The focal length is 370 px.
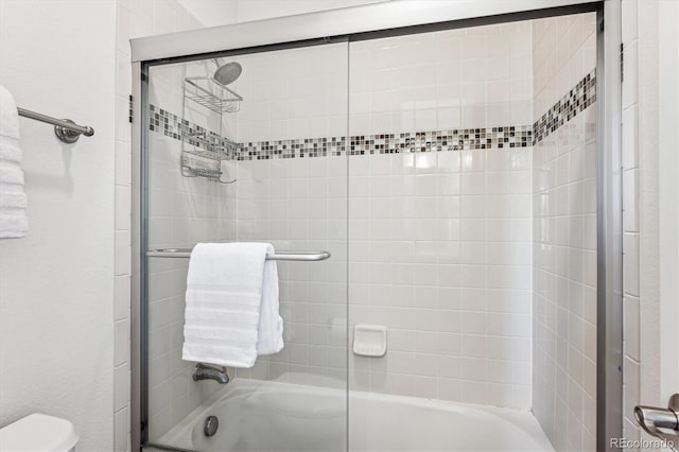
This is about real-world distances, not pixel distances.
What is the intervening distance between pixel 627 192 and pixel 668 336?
401 mm

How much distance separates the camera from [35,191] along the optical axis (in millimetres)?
983

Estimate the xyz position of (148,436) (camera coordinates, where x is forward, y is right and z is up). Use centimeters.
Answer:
(136, -70, -77)

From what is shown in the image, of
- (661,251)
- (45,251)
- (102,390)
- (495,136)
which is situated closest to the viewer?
(661,251)

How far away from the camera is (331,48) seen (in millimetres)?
1181

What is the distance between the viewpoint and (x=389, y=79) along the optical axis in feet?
6.12

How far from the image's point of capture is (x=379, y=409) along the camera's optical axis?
1.81 metres

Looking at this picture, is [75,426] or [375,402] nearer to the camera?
[75,426]

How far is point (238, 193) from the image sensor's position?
48.3 inches

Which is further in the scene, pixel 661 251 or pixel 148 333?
pixel 148 333

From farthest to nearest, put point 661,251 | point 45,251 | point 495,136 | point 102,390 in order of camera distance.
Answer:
point 495,136 > point 102,390 > point 45,251 > point 661,251

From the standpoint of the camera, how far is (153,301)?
136 centimetres

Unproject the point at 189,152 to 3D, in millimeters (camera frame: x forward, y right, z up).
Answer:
(1309, -529, 260)

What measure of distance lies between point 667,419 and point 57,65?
5.29ft

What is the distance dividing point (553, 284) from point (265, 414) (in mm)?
1192

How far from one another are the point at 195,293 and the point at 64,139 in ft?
1.90

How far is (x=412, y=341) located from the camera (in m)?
1.86

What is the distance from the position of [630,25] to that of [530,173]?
33.9 inches

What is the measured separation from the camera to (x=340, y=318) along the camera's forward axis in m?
1.25

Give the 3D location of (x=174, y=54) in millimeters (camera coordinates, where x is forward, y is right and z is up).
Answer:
(1295, -575, 597)

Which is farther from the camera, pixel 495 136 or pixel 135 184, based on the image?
pixel 495 136

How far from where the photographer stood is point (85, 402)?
1141mm

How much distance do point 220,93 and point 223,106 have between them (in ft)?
0.17
